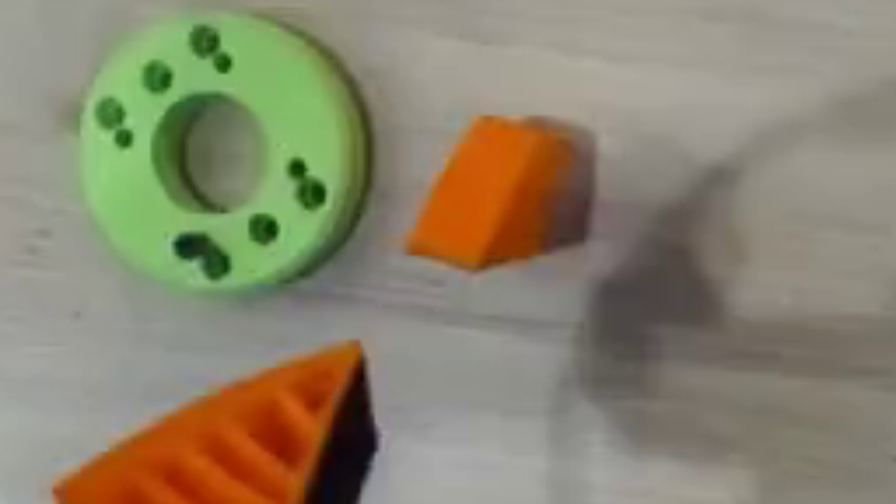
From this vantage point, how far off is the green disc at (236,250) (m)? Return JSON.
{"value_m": 0.401}
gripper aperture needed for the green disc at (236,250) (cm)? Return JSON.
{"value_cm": 9.1}
